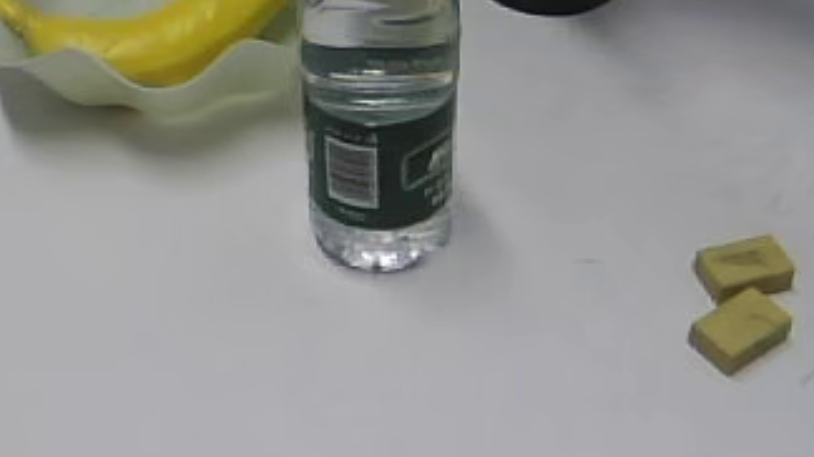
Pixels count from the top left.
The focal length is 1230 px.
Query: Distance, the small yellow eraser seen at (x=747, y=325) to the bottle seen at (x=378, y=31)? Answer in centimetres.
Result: 17.5 centimetres.
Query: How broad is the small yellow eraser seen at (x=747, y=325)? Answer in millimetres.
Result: 23 millimetres.
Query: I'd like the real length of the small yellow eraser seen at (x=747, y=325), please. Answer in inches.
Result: 1.3 inches.
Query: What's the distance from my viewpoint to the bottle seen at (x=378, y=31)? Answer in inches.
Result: 16.4 inches.
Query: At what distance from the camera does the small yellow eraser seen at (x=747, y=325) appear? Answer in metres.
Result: 0.457 metres.
